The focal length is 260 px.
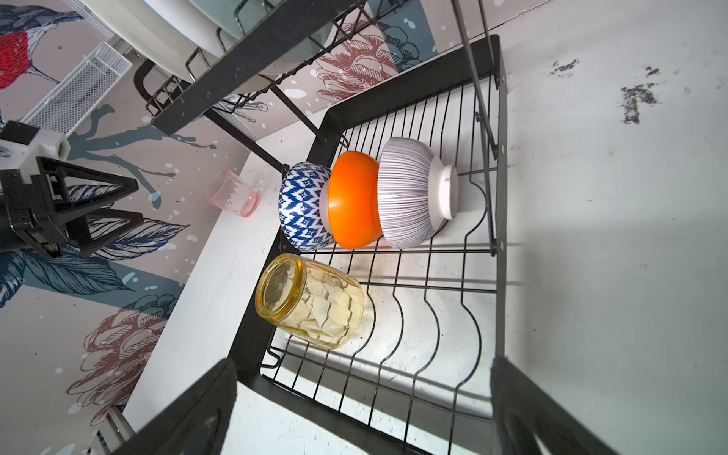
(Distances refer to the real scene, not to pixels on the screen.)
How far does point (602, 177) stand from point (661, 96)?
0.300ft

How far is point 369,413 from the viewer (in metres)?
0.250

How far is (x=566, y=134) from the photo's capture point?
10.66 inches

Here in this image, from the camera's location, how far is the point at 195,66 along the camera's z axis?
19.0 centimetres

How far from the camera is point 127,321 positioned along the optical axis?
0.600m

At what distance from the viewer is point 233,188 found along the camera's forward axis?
0.555 m

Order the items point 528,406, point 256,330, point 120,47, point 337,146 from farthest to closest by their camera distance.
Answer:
point 120,47
point 337,146
point 256,330
point 528,406

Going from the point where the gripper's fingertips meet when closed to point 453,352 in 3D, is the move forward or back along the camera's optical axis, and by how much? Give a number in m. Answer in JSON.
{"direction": "forward", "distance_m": 0.144}

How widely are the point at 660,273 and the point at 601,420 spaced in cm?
10.8

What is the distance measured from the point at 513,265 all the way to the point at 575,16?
1.097ft

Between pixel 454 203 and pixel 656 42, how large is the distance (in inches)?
10.40

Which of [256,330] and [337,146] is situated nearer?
[256,330]

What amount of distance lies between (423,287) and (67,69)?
832 millimetres

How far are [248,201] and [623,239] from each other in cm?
61.4

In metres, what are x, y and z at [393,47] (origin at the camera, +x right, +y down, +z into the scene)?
(0.060, -0.335, 0.517)

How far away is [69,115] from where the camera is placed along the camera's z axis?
51.2cm

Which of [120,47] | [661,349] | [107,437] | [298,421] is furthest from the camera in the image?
[120,47]

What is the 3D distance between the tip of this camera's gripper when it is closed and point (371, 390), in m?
0.197

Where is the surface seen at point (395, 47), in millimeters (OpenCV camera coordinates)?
(65, -334, 516)

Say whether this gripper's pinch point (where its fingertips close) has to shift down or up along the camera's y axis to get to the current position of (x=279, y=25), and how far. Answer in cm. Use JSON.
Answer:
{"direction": "up", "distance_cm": 14.7}

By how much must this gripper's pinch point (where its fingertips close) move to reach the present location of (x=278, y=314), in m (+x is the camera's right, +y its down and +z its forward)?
(-0.075, 0.025, 0.134)

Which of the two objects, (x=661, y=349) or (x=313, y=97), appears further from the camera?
(x=313, y=97)

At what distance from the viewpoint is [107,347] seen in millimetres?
570

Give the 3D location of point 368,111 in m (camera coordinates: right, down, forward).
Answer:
(0.009, -0.181, 0.441)

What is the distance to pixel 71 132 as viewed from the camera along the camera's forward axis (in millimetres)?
507

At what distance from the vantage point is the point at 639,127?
23.6 cm

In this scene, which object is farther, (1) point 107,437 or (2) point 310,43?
(1) point 107,437
